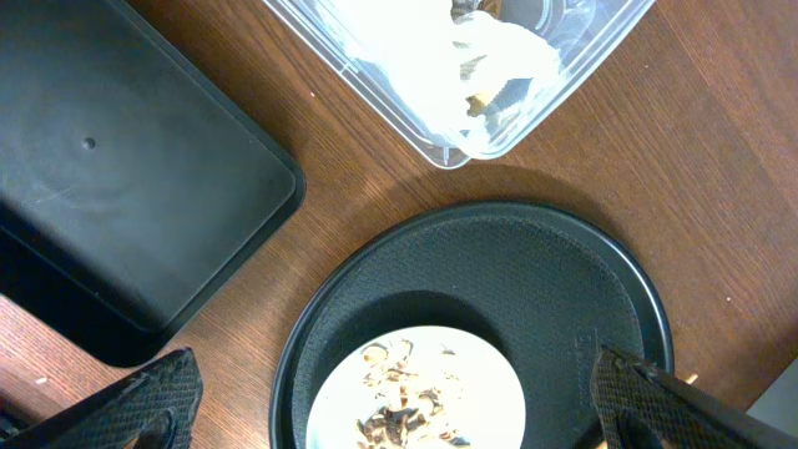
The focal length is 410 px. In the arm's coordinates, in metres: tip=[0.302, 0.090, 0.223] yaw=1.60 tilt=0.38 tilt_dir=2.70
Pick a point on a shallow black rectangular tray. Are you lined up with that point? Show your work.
Shallow black rectangular tray: pixel (151, 185)
Where the gripper would land: (348, 233)
Error right in the image ~ -0.141 m
Error up in the image ~ 0.038 m
Image right, in the arm's axes = (cos(yaw), sin(yaw)) = (cos(1.60), sin(1.60)) = (-0.029, 1.000)
Image up, in the arm's axes = (-sin(yaw), cos(yaw)) = (-1.000, -0.029)
Move = error right * image right + error up * image up = -0.141 * (-0.029, 1.000) + 0.038 * (-1.000, -0.029) = (-0.034, -0.142) m
New position = tip + move = (0.302, 0.090) + (-0.034, -0.142) = (0.268, -0.052) m
Length of the move = sqrt((-0.034)**2 + (-0.142)**2) = 0.146 m
Lined up (within 0.02 m)? 0.146 >= 0.02, so no
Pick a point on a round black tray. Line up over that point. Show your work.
Round black tray: pixel (503, 270)
Where the gripper would land: (348, 233)
Error right in the image ~ 0.132 m
Error up in the image ~ -0.033 m
Image right, in the arm's axes = (cos(yaw), sin(yaw)) = (cos(1.60), sin(1.60)) = (-0.029, 1.000)
Image up, in the arm's axes = (-sin(yaw), cos(yaw)) = (-1.000, -0.029)
Move = error right * image right + error up * image up = 0.132 * (-0.029, 1.000) + (-0.033) * (-1.000, -0.029) = (0.029, 0.133) m
New position = tip + move = (0.302, 0.090) + (0.029, 0.133) = (0.331, 0.223) m
Length of the move = sqrt(0.029**2 + 0.133**2) = 0.136 m
Lined up before moving (within 0.02 m)? 0.136 >= 0.02, so no
